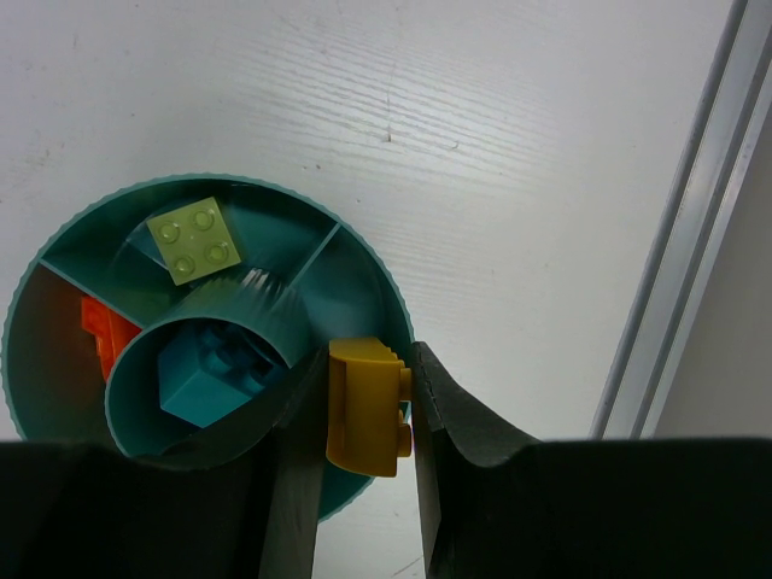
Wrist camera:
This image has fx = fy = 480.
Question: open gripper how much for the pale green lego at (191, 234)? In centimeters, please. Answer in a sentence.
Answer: I'd put it at 3.0 centimeters.

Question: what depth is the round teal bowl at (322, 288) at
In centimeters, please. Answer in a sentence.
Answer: It's roughly 21.6 centimeters from the lens.

